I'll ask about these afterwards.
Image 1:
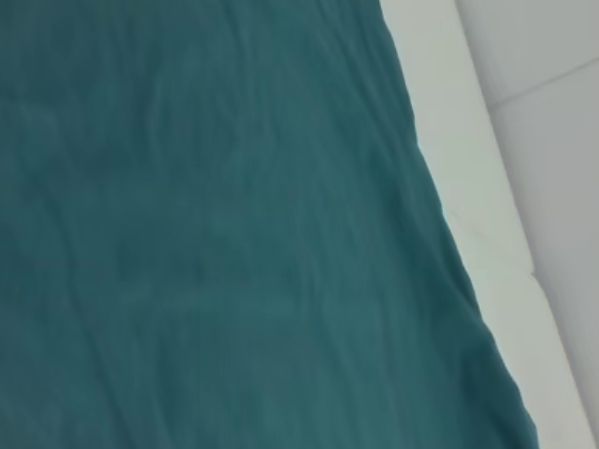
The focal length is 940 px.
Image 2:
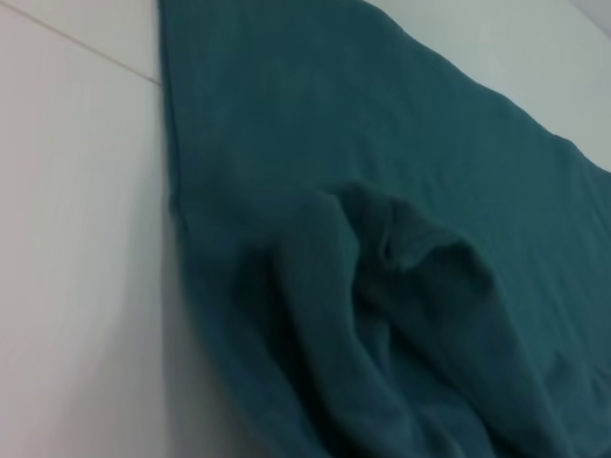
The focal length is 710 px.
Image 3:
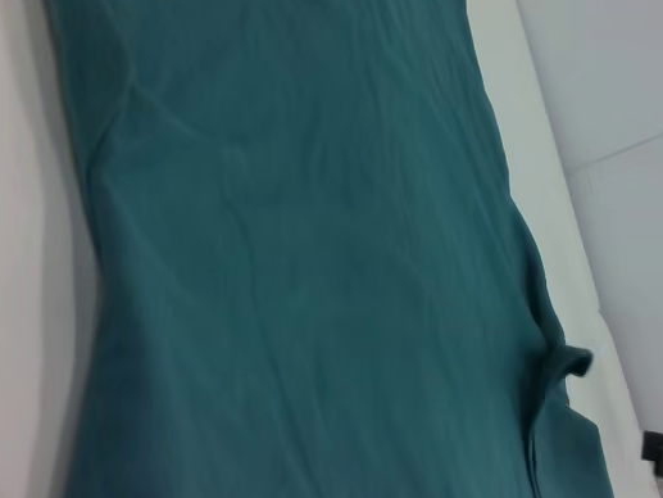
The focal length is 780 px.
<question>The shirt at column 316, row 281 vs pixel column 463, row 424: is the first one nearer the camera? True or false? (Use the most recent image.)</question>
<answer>True</answer>
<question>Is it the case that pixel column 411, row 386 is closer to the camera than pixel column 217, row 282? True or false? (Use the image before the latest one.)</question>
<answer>False</answer>
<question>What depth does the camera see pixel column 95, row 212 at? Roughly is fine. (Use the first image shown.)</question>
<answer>Approximately 32 centimetres</answer>
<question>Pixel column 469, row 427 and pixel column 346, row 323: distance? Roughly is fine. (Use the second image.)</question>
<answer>Approximately 9 centimetres</answer>
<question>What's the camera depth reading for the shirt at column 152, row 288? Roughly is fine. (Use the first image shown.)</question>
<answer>Approximately 33 centimetres</answer>
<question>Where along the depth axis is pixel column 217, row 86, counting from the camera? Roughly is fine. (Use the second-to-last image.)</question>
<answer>Approximately 33 centimetres</answer>
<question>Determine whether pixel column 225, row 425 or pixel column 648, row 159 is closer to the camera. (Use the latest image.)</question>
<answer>Pixel column 225, row 425</answer>
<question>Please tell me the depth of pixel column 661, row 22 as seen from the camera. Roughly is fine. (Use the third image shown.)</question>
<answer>Approximately 98 centimetres</answer>
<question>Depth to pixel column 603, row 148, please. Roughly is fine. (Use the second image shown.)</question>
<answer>Approximately 72 centimetres</answer>
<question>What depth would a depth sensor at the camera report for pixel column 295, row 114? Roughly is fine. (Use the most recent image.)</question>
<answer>Approximately 38 centimetres</answer>
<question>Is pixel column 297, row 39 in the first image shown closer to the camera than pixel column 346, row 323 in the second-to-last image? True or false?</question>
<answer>False</answer>
